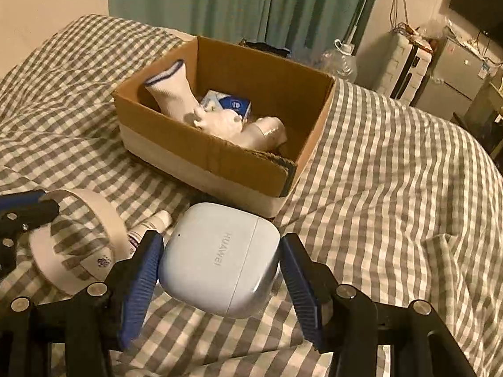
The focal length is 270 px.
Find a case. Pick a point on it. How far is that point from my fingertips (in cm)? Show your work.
Where the fingertips would meet: at (224, 243), depth ~ 12.9 cm
Case: at (222, 259), depth ~ 10.2 cm
Ahead = object depth - fingertip depth = 10.2 - 12.9 = -2.7 cm
Right of the fingertips ~ -0.1 cm
Down from the fingertips ~ -0.1 cm
Straight-line distance = sqrt(ahead**2 + right**2 + down**2) = sqrt((-2.7)**2 + (-0.1)**2 + (-0.1)**2) = 2.7 cm
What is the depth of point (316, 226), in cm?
28.9
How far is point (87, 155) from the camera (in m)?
0.33
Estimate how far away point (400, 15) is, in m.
1.51
